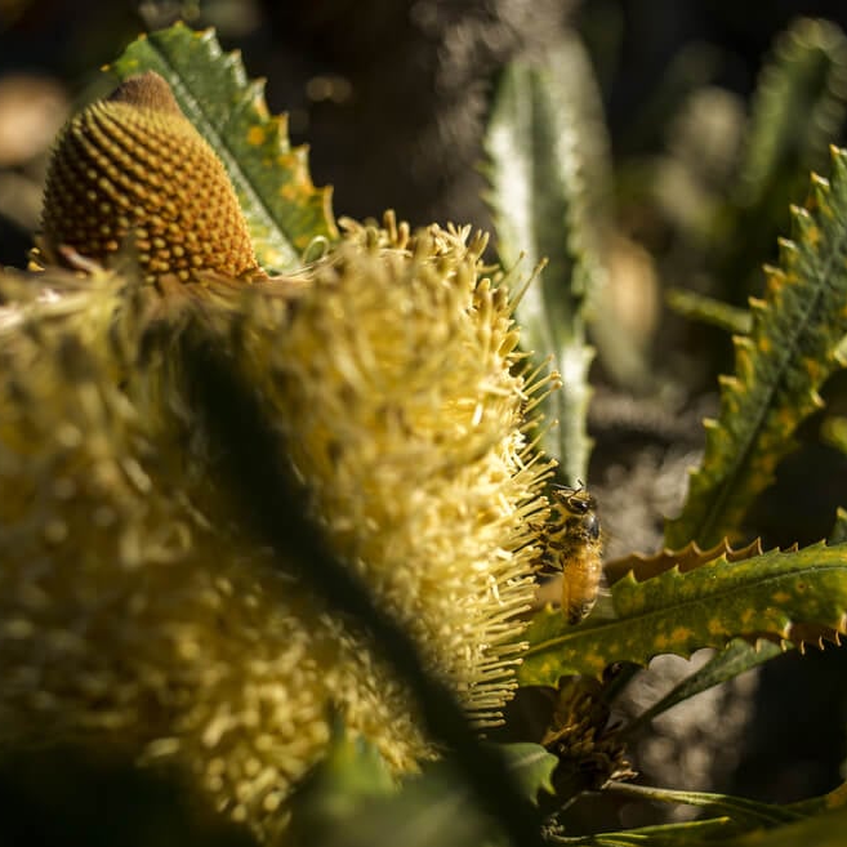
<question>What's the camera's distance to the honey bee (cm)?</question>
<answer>15.8 centimeters</answer>
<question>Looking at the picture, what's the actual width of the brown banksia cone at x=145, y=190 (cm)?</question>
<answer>2.3 centimeters</answer>
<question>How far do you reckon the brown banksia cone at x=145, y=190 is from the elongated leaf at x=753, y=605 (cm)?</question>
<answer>7.2 centimeters</answer>
